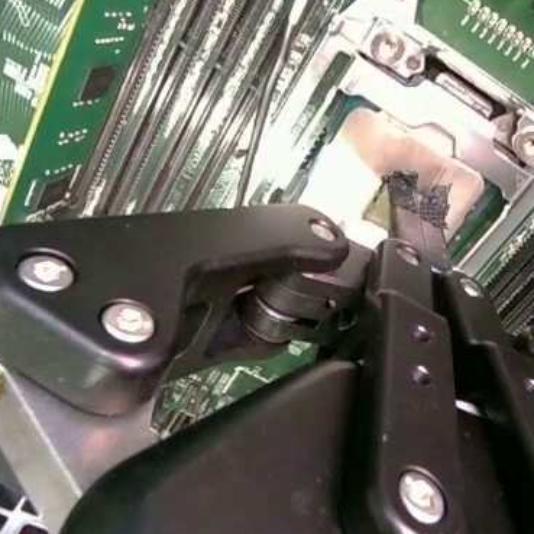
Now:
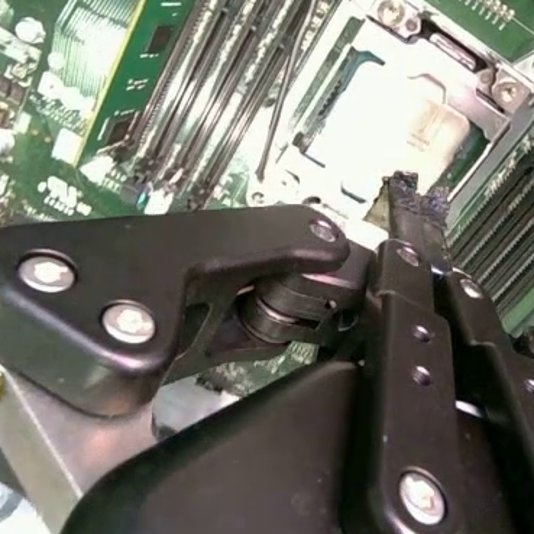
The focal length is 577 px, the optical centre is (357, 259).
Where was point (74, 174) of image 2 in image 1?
hidden
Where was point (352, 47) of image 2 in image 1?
[339, 89]
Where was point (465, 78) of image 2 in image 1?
[479, 127]
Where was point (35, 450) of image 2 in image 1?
on the gripper
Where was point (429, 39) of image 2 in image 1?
[434, 80]
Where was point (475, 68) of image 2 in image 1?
[491, 115]
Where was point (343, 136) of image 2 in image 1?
[330, 195]
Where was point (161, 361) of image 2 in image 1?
on the gripper
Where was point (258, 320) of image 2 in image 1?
on the gripper
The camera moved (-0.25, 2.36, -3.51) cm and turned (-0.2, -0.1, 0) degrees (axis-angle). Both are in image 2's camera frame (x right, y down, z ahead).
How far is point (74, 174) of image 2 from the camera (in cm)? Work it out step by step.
Match in image 1: hidden, so can't triangulate
Estimated depth ~ 21.6 cm
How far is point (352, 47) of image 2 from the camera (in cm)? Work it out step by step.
Match in image 1: (339, 89)
Lens distortion: small
Without the rotation = (339, 89) rotated by (0.2, 0.1, 0) degrees = (340, 87)
Shift in y = 87 - 47 = 40 px
Pixels from centre = 87 - 259 = -172 px
Depth = (focal length * move down - pixels from centre * move ahead) / shift = (577 * 2.36 - (-172) * (-3.51)) / 40 = (1361.72 - 603.72) / 40 = 758 / 40 = 18.9 cm
